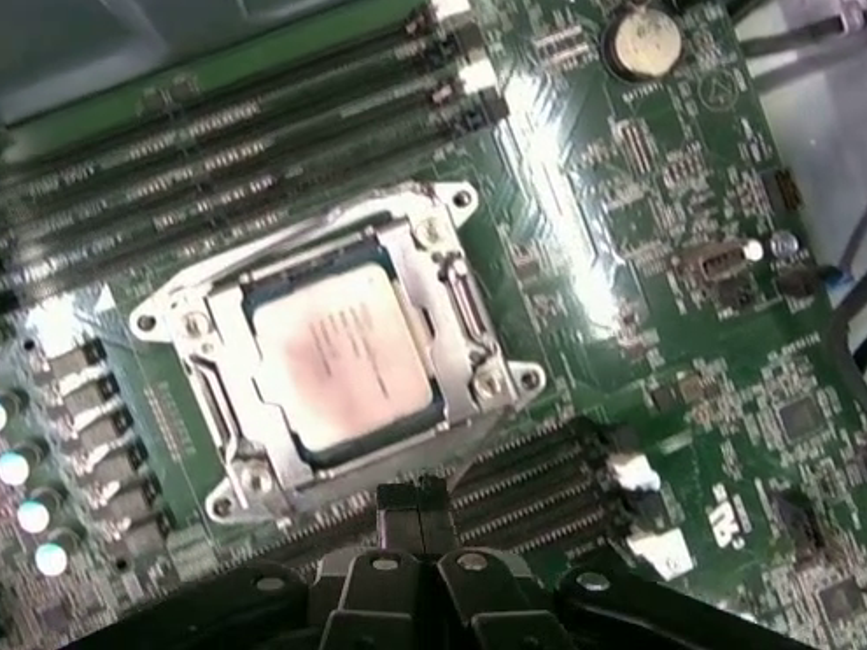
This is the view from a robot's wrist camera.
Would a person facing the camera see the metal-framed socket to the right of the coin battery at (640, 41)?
Yes.
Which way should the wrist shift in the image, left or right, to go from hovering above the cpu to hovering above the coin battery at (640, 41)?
Right.
